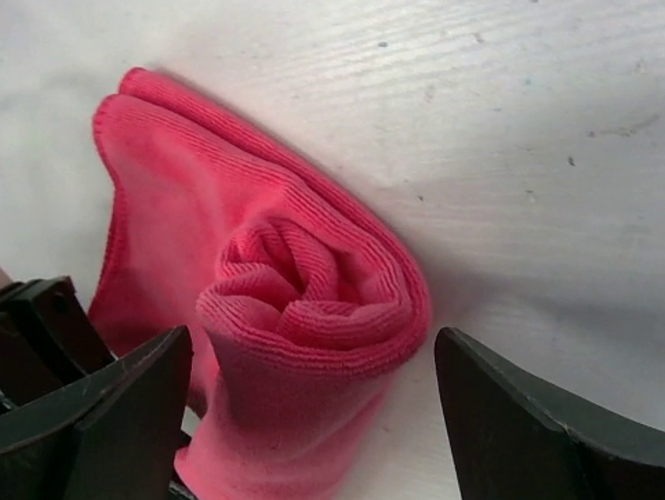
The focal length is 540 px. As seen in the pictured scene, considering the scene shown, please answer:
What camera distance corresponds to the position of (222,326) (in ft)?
0.498

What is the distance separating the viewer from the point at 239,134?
0.206 metres

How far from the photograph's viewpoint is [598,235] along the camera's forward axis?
0.147 m

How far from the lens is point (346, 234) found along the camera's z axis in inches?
7.06

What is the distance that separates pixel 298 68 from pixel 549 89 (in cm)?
8.5

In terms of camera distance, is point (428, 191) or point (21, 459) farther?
point (428, 191)

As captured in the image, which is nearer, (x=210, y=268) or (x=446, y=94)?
(x=446, y=94)

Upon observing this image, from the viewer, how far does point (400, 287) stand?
0.169 meters

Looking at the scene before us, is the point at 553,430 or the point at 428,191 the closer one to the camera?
the point at 553,430

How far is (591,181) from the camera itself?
0.145m

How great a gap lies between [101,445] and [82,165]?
0.778 feet

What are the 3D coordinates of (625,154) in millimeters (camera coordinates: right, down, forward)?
(74, -24, 139)

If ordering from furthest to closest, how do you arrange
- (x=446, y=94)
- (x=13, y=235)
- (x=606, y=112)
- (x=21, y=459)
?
1. (x=13, y=235)
2. (x=446, y=94)
3. (x=606, y=112)
4. (x=21, y=459)

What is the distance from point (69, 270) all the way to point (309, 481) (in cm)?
22.7

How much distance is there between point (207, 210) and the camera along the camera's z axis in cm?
21.9

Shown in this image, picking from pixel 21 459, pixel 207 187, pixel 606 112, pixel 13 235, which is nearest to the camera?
pixel 21 459

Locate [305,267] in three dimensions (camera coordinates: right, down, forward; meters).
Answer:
(-0.009, 0.006, 0.181)

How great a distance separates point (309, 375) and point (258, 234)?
0.057 m

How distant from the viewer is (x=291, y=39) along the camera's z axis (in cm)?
18.9

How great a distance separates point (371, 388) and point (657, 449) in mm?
99

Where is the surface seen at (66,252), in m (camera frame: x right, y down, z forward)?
(-0.161, 0.001, 0.324)

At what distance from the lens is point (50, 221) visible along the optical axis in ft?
1.075

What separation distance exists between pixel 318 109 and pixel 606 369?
0.402ft
